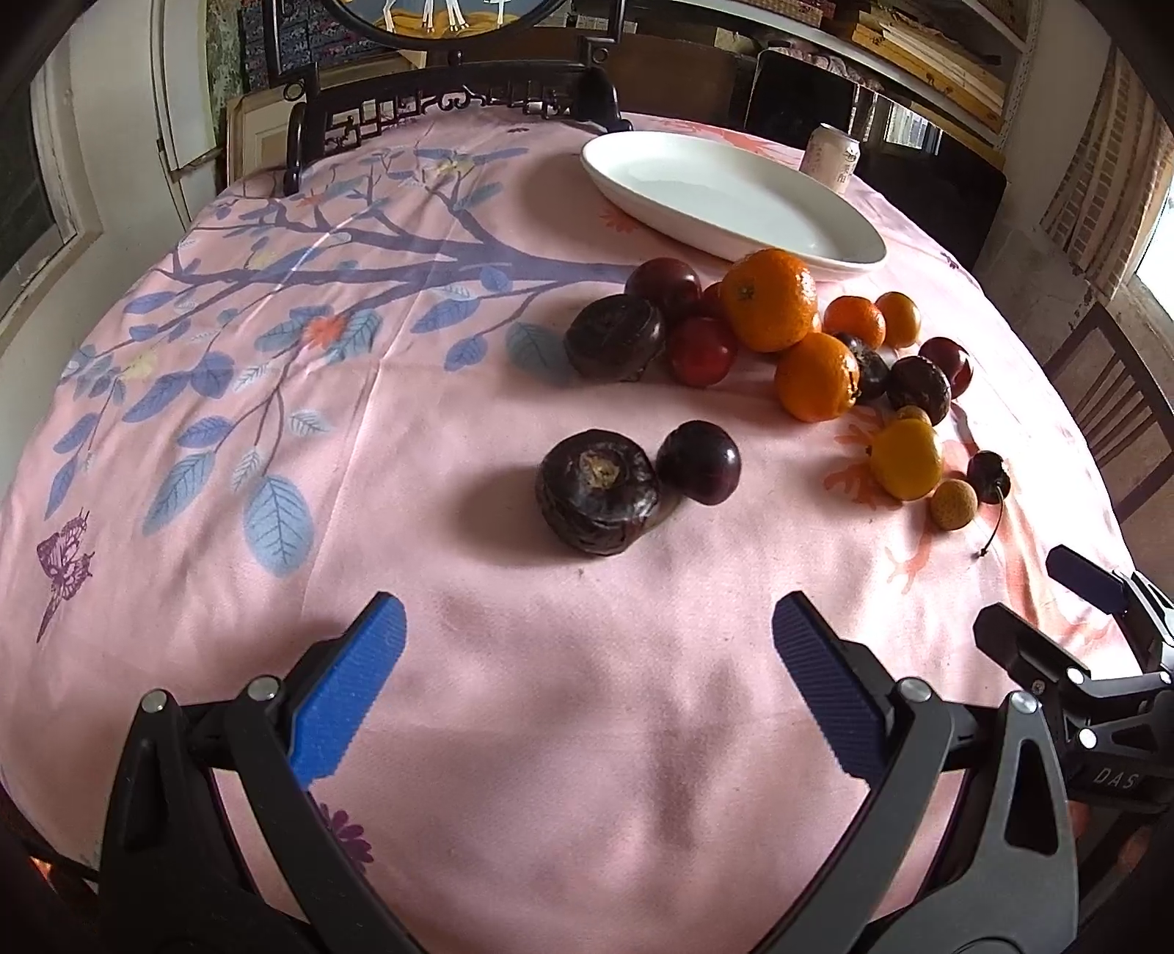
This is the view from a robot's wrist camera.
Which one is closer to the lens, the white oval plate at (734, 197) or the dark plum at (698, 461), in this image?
the dark plum
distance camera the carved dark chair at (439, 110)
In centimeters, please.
37.6 cm
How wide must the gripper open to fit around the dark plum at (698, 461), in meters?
0.029 m
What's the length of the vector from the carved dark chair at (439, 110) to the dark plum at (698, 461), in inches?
20.0 in
